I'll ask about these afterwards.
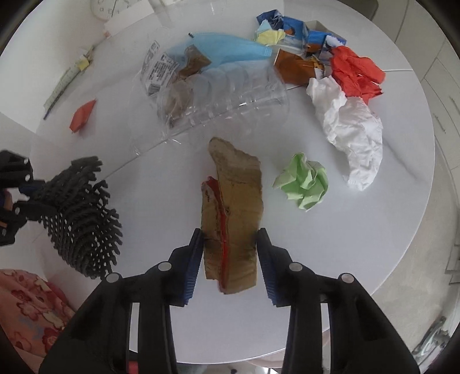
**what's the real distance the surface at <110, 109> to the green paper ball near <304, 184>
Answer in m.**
0.298 m

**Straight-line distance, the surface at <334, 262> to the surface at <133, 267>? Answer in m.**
0.191 m

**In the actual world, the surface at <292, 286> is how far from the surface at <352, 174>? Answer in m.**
0.106 m

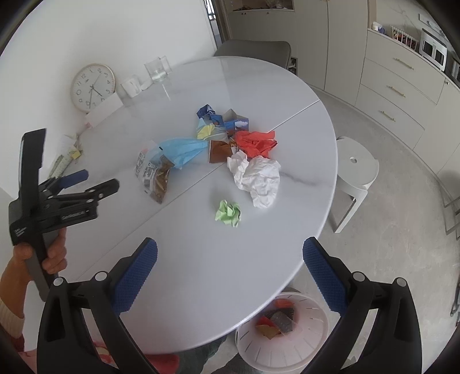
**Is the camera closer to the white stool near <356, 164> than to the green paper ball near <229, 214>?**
no

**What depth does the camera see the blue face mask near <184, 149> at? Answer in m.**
0.347 m

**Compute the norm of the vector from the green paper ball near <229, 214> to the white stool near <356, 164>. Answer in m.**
0.693 m

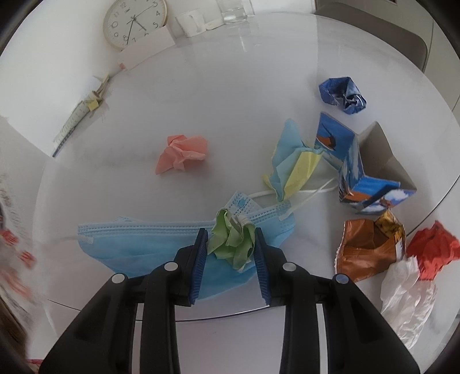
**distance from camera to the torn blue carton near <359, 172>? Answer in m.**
0.085 m

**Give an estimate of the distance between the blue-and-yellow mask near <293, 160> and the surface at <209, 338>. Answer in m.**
0.154 m

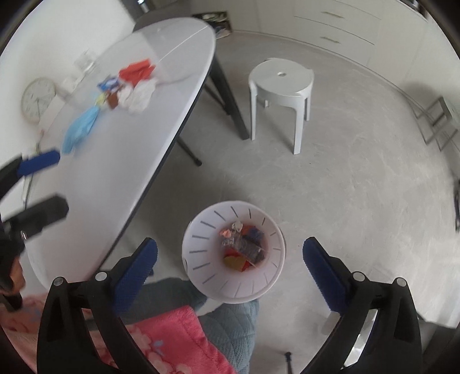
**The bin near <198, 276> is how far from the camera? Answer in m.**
0.428 m

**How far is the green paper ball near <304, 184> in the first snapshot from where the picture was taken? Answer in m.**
0.120 m

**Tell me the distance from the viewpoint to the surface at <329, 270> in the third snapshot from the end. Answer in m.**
0.071 m

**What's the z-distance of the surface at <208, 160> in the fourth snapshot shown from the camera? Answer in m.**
1.077 m

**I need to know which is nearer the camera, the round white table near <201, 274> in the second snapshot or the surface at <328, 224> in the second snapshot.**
the round white table near <201, 274> in the second snapshot

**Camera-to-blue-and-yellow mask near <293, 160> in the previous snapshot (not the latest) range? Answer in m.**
0.123 m

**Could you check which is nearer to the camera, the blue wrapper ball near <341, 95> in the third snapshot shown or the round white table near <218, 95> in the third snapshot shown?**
the blue wrapper ball

